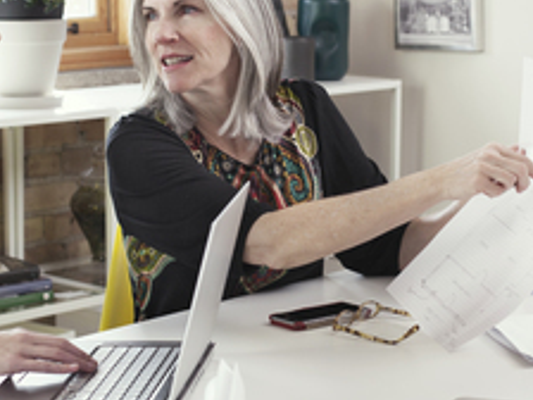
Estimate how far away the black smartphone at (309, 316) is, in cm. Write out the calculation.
Edge pixels: (269, 324), (359, 307)
Actual size across the line of sight ≈ 13.5 cm
Size in the image = √((359 − 269)² + (324 − 307)²) = 92 px
Focal length ≈ 1190 px
Depth = focal length × actual size / size in the image = 1190 × 13.5 / 92 = 174.6 cm
